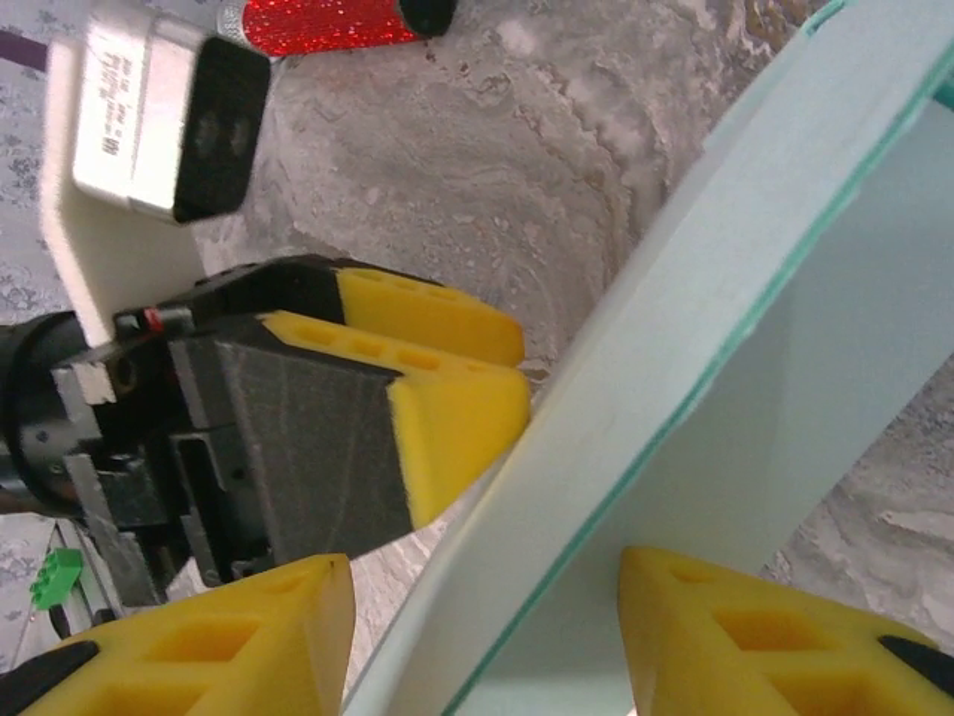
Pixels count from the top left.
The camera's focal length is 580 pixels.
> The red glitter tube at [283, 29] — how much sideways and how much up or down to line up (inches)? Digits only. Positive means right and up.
(-5.0, 4.2)
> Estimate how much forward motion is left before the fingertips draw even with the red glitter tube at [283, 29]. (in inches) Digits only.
14.4
